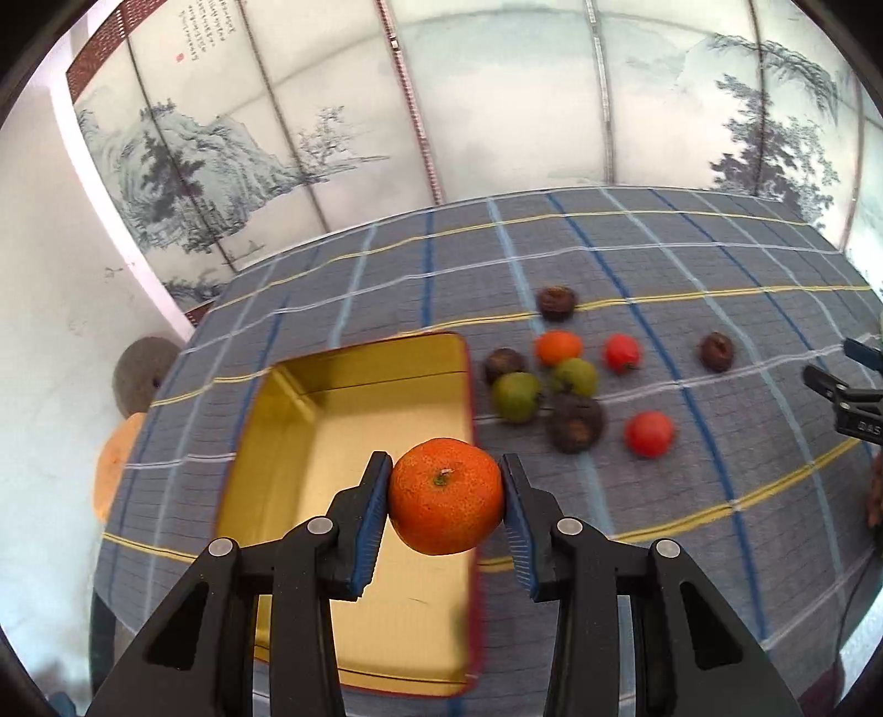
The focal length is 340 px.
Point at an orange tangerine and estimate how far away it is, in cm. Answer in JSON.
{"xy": [446, 495], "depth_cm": 9.5}
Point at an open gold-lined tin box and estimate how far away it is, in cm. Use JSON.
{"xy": [354, 440], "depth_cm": 26.5}
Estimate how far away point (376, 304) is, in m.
0.39
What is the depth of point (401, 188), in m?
0.88
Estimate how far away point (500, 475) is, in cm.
10.7
